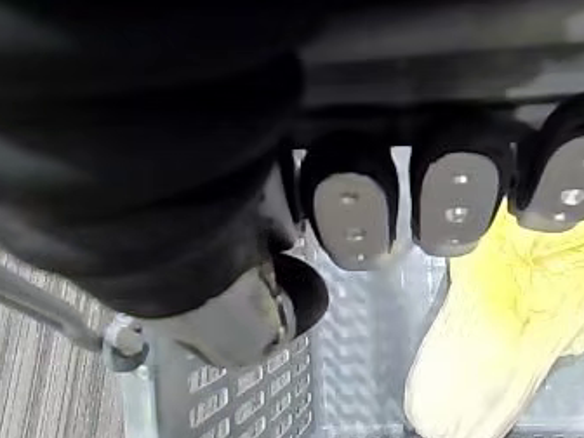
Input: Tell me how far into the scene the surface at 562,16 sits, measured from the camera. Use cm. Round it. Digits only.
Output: 7
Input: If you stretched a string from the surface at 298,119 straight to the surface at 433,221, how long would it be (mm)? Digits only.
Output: 30
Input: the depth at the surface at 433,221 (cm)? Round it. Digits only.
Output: 9
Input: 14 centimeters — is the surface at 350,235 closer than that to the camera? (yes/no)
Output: yes
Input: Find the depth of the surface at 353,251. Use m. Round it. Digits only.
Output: 0.10
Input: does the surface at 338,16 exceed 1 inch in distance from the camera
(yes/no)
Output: yes
